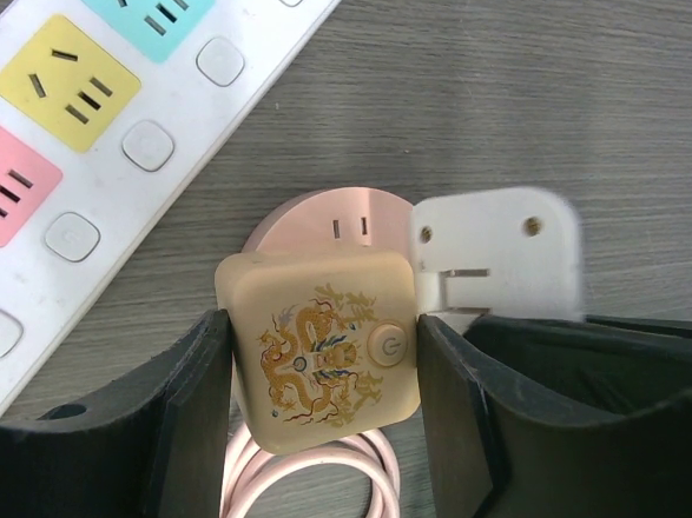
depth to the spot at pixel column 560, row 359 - 130 mm
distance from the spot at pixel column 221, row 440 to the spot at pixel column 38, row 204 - 106 mm
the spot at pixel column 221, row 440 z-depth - 114 mm
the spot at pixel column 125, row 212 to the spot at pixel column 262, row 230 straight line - 54 mm
